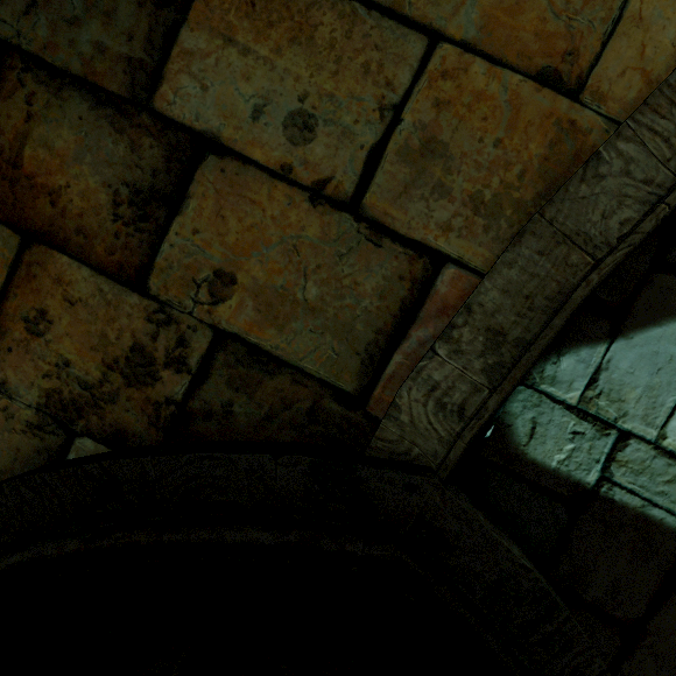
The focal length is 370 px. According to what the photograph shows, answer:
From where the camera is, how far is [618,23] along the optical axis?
4.35 feet

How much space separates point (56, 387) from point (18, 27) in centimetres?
144

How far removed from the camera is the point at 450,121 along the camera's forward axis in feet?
4.57

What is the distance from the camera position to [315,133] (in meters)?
1.43

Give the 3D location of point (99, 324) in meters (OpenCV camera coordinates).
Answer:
(-0.99, -0.06, 1.55)

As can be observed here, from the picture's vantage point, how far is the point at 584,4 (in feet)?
4.35

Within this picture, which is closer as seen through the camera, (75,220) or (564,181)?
(564,181)

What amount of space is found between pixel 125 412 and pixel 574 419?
187 cm

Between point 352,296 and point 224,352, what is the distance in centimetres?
57

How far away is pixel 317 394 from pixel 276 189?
32.6 inches

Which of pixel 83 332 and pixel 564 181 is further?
pixel 83 332

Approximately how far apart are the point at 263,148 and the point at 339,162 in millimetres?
300

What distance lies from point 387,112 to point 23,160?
4.81 ft

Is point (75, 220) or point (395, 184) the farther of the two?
point (75, 220)

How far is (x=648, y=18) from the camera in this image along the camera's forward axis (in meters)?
1.32

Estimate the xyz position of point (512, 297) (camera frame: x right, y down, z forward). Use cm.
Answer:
(66, -15, 142)

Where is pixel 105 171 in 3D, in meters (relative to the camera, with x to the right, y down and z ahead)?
(-0.93, -0.66, 1.49)

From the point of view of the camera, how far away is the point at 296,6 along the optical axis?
1.39 meters

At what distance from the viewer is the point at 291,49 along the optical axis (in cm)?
141

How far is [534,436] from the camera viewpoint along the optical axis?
5.08 ft

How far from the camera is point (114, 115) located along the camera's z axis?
1470 mm
